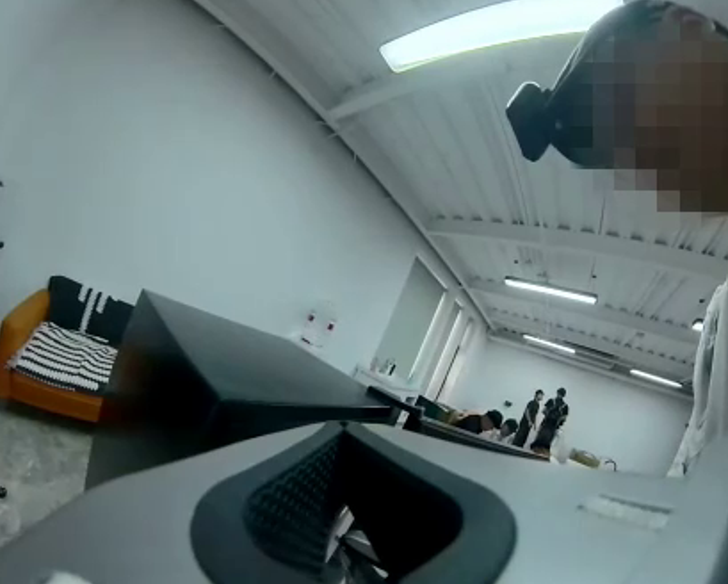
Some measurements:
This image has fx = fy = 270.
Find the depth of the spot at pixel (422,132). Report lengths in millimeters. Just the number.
2029
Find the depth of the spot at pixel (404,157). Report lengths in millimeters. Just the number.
2436
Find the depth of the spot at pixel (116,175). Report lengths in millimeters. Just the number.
1188
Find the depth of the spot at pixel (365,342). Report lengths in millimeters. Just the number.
3006
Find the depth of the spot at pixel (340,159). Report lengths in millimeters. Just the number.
2344
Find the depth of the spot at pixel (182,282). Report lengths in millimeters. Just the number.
1621
